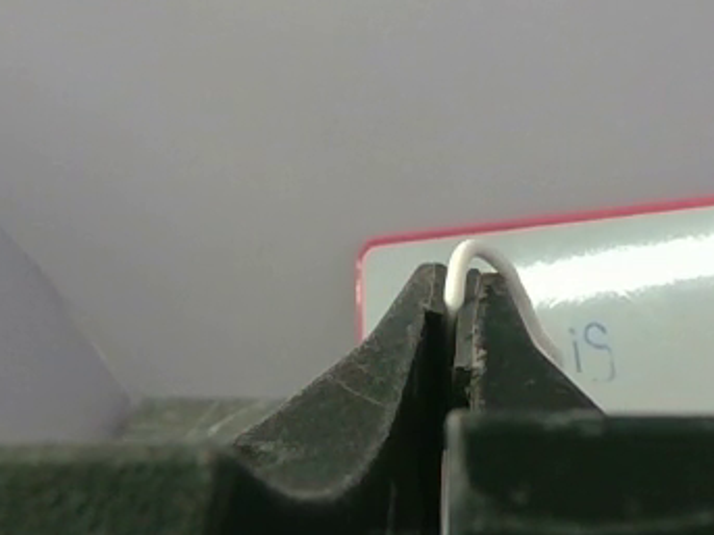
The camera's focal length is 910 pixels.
Point (592, 319) from point (132, 123), distance? Measure in millimetres.
453
Along the viewing direction, how far away is point (132, 123)? Measure in millimetres.
860
i need the depth for point (421, 7)
Measure in millimetres.
650
